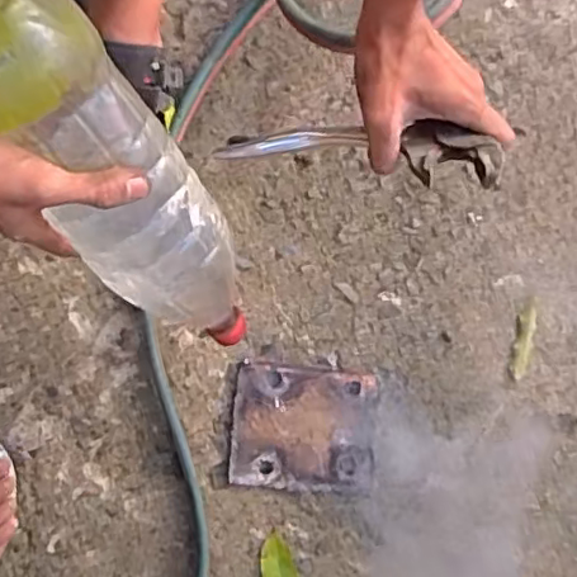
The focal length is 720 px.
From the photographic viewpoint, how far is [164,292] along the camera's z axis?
0.490m

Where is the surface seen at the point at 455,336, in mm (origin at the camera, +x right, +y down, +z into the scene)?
(176, 51, 760)

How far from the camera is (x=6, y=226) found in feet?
1.445

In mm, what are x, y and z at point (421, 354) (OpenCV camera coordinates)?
(139, 69, 752)

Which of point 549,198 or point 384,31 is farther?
point 549,198

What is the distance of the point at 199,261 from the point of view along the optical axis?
48.8 centimetres

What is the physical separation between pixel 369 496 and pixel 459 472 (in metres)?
0.097

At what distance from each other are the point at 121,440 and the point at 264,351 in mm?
166

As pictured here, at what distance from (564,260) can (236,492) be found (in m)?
0.430

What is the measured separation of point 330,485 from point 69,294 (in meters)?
0.321

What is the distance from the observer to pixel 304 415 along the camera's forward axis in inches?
28.25

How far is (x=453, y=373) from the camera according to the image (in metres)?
0.755

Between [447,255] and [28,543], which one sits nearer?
[28,543]

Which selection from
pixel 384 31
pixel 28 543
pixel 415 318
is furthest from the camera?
pixel 415 318

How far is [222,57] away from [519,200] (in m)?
0.352

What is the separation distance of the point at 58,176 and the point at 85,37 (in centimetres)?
7.8

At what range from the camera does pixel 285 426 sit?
0.714 m

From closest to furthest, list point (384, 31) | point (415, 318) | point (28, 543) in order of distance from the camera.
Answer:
1. point (384, 31)
2. point (28, 543)
3. point (415, 318)

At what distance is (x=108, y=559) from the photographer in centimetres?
68.0

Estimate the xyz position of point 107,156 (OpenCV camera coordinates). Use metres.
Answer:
(-0.106, -0.077, 0.424)

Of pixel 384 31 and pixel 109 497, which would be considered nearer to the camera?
pixel 384 31

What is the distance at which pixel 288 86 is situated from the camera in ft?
2.519

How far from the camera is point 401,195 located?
2.545 ft
